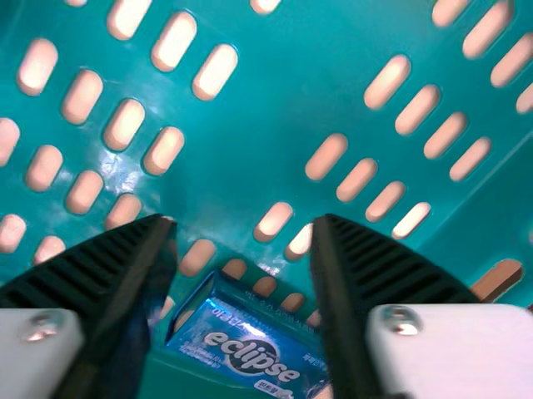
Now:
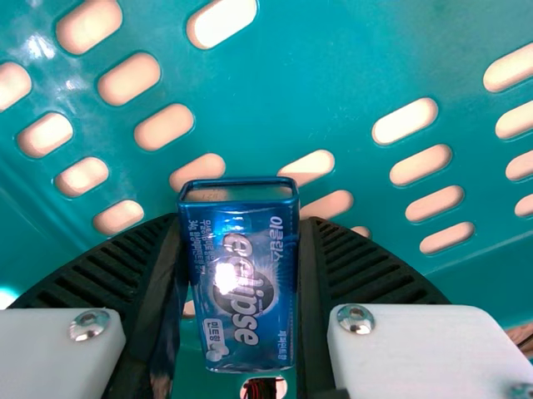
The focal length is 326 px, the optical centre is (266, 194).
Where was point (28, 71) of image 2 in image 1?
[59, 237]
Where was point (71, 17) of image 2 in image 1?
[72, 193]
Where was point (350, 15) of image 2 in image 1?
[247, 109]
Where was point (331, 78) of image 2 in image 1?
[257, 153]
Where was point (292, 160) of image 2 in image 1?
[259, 218]
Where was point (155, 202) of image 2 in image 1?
[177, 288]
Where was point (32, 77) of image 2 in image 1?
[63, 240]
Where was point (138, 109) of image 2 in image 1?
hidden
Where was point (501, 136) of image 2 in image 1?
[407, 134]
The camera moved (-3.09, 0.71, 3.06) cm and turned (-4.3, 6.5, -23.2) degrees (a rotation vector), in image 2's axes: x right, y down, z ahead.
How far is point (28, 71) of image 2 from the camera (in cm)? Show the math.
In image 1: (59, 237)
Lens distortion: small
Without the rotation = (59, 237) rotated by (4.3, -6.5, 23.2) degrees = (8, 115)
Parallax in y = 115 - 71 = 44 px
Pixels from centre = 115 - 194 = -79 px
Depth = (focal length × move down - pixels from centre × move ahead) / parallax = (326 × 0.71 - (-79) × 3.06) / 44 = (231.46 - (-241.74)) / 44 = 473.2 / 44 = 10.8 cm
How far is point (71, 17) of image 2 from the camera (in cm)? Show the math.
In image 1: (72, 193)
Lens distortion: small
Without the rotation = (72, 193) rotated by (4.3, -6.5, 23.2) degrees = (39, 77)
Parallax in y = 77 - 17 = 60 px
Pixels from centre = 77 - 194 = -117 px
Depth = (focal length × move down - pixels from centre × move ahead) / parallax = (326 × 0.71 - (-117) × 3.06) / 60 = (231.46 - (-358.02)) / 60 = 589.48 / 60 = 9.8 cm
